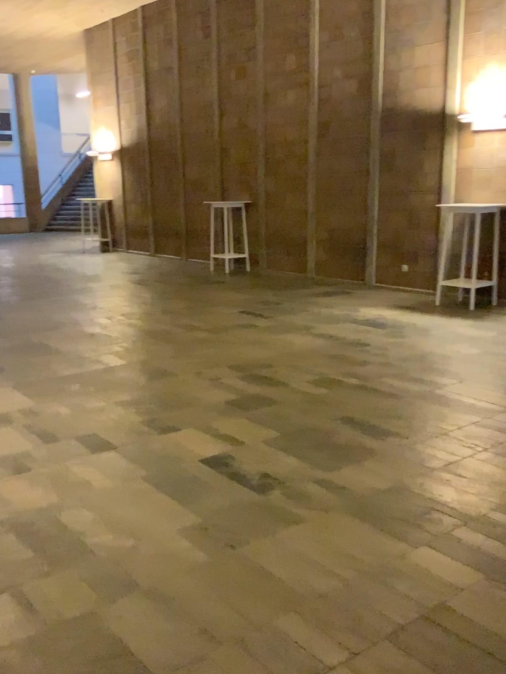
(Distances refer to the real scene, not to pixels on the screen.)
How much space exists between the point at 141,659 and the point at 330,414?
2481 mm

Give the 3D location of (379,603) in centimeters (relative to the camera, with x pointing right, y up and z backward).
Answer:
(46, -97, -248)

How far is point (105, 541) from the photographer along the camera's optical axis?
2913 millimetres

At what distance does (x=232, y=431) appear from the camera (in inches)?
165

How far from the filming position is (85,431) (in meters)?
4.19

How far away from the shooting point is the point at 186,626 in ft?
7.72

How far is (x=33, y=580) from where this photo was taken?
8.60 feet

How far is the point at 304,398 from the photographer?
4.76 metres

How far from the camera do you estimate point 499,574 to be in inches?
105

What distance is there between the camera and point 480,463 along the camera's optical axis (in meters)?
3.71

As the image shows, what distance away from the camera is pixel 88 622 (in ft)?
7.75

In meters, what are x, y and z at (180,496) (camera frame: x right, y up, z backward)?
(-0.35, -0.78, -3.34)

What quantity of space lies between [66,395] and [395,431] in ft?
7.43

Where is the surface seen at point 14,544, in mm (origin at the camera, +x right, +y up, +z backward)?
(-1010, -882, -2889)

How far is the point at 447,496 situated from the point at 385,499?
1.01ft

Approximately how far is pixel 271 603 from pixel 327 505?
0.83 metres
